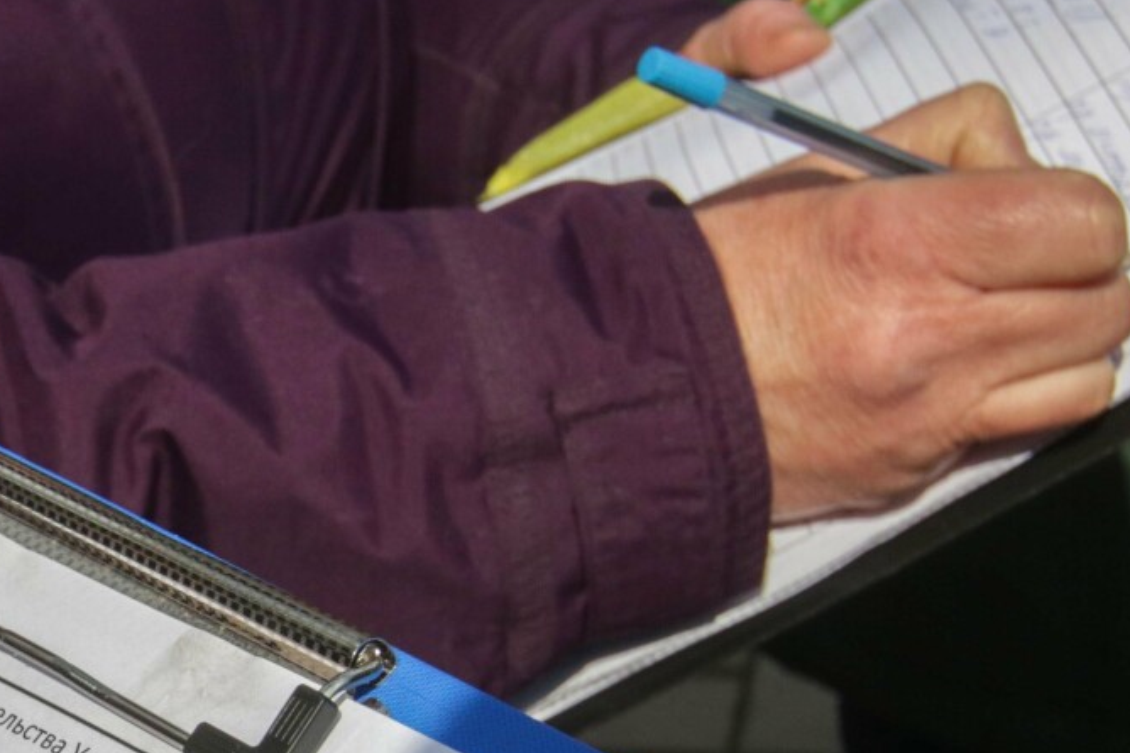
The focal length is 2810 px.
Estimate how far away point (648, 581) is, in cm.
68.1
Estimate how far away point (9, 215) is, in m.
0.754
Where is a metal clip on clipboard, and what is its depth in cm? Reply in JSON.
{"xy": [136, 577], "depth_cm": 56.7}
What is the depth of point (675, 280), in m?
0.684
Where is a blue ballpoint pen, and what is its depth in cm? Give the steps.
Pixel: (778, 115)
Endpoints: (641, 61), (939, 173)
Size in pixels = √((939 − 641)² + (173 − 61)²) = 318 px
True size ≈ 8.3 cm
Depth = focal length × true size ÷ size in pixels = 2810 × 8.3 ÷ 318 = 73.3 cm
